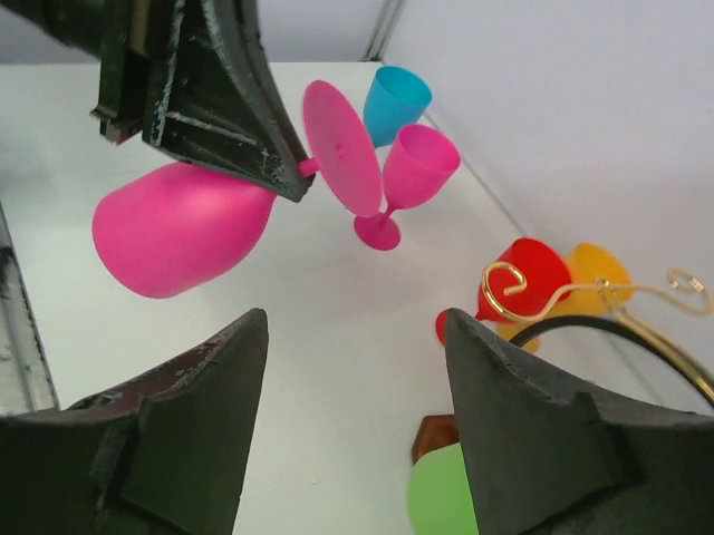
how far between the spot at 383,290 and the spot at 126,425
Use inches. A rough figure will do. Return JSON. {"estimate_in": 21}
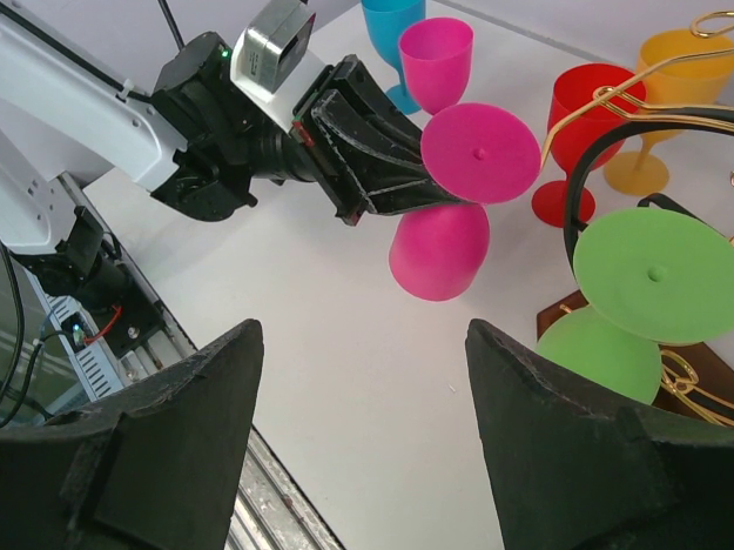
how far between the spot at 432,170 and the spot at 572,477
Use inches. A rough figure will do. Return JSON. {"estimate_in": 9}
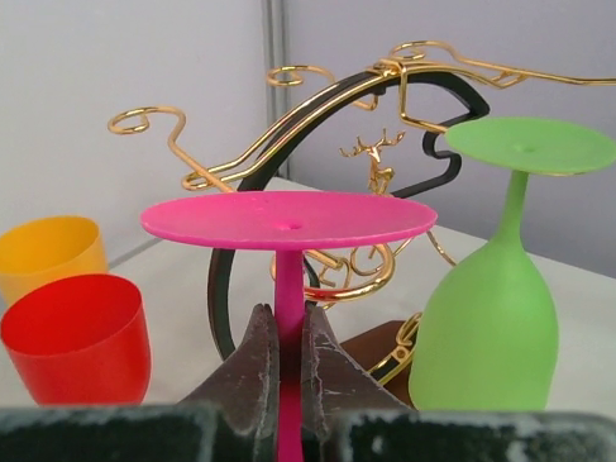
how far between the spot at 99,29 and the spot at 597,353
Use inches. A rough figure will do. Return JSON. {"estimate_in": 25}
